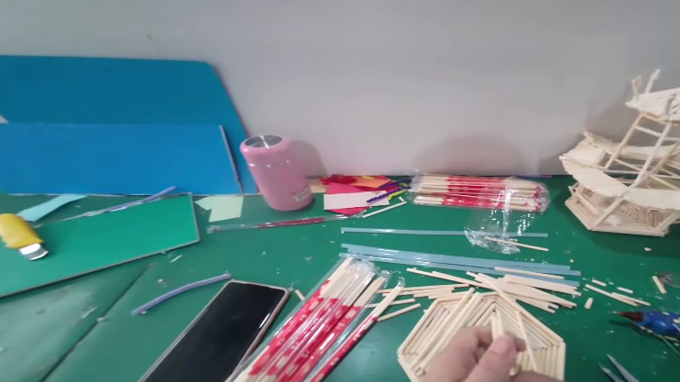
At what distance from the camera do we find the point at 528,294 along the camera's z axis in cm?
28.5

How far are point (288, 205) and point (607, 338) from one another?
17.91 inches

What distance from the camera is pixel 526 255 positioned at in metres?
0.338

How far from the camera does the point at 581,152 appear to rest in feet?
1.266

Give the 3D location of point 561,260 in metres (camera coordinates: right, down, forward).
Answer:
(0.291, 0.123, 0.321)

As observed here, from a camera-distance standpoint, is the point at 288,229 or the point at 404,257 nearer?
the point at 404,257

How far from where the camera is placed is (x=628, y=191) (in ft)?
0.928

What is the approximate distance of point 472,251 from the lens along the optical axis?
1.166 feet

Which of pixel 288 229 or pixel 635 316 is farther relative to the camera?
pixel 288 229

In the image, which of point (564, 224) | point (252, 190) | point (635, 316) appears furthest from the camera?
point (252, 190)

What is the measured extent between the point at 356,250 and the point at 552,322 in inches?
9.88

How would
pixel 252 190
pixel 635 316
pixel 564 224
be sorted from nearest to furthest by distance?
pixel 635 316
pixel 564 224
pixel 252 190

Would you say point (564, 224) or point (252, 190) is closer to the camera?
point (564, 224)

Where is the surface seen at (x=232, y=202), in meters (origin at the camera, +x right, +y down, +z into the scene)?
(-0.171, 0.028, 0.529)

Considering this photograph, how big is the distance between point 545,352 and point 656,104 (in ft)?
1.232

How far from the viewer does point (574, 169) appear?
13.66 inches

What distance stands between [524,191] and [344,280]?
0.339 meters

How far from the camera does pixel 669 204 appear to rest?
0.848 feet

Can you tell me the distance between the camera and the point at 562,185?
477 millimetres

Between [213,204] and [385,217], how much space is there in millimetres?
284

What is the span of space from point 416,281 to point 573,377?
0.610 ft

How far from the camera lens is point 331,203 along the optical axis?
1.588 feet

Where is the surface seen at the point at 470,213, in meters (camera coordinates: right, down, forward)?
(0.200, 0.046, 0.411)
